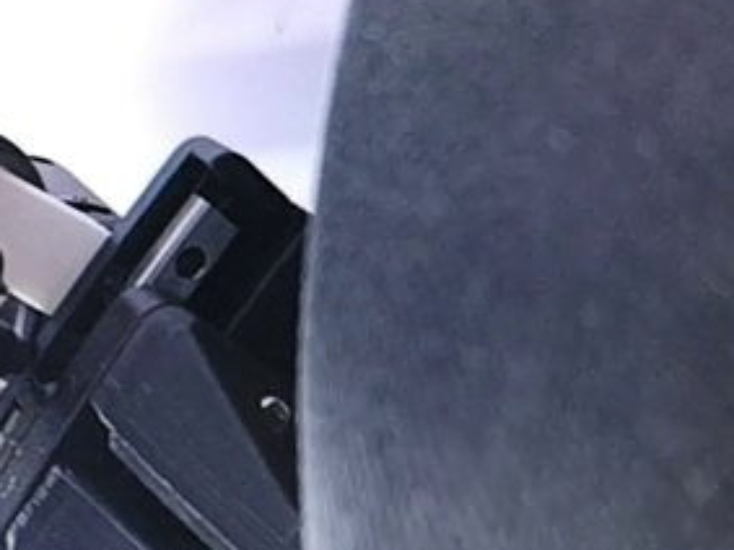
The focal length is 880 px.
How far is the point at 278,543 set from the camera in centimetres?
11.1

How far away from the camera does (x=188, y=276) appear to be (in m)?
0.150

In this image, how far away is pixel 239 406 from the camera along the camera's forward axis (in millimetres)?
122

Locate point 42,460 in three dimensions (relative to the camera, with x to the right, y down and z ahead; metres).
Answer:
(-0.051, 0.028, 0.129)

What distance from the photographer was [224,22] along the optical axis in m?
0.586

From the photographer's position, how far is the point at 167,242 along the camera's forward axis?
148 mm

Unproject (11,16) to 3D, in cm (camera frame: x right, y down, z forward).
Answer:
(-25.0, -17.7, 56.3)

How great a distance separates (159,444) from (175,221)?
0.144ft

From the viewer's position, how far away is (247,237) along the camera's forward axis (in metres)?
0.154

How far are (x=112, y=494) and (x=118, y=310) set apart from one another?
29 mm

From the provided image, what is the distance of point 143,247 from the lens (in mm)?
151

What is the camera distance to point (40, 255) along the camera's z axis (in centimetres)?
14.5

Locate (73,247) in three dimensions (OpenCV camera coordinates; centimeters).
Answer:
(-5.2, -0.5, 15.1)

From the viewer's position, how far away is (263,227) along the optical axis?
0.154m
